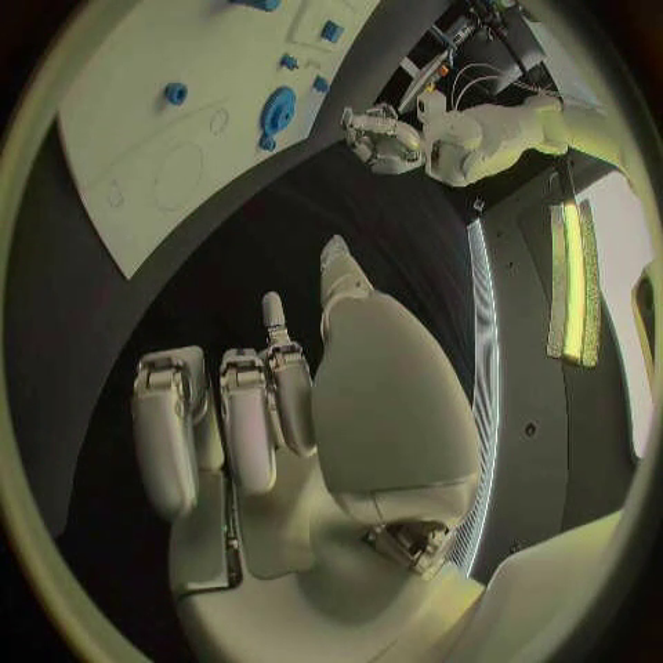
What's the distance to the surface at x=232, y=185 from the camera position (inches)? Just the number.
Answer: 9.6
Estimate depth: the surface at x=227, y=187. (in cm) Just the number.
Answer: 23.4
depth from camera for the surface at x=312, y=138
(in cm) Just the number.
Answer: 36.6
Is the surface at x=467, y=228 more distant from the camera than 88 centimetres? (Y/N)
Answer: Y
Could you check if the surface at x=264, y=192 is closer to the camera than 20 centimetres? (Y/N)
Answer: N
